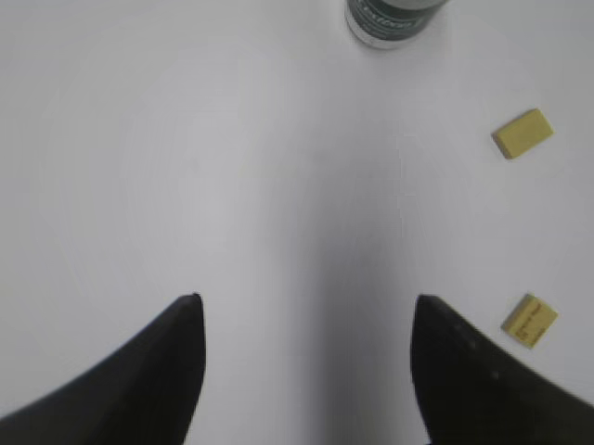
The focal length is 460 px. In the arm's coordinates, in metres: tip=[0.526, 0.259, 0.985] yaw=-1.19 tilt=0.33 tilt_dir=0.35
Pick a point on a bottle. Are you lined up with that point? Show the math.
Bottle: at (384, 23)
Going straight down, the gripper lands at: (298, 240)
Offset right in the image: about 0.048 m
Offset up in the image: about 0.133 m
Image right, in the arm's axes = (cos(yaw), sin(yaw)) = (cos(-1.19), sin(-1.19)) = (0.372, -0.928)
Image up, in the arm's axes = (-sin(yaw), cos(yaw)) = (0.928, 0.372)
Move = offset right * image right + offset up * image up = 0.048 * (0.372, -0.928) + 0.133 * (0.928, 0.372) = (0.141, 0.005) m
Target = tip + move = (0.526, 0.259) + (0.141, 0.005) = (0.667, 0.264) m
Distance to move = sqrt(0.141^2 + 0.005^2) = 0.141 m
Lined up (within 0.02 m)? 0.141 >= 0.02, so no
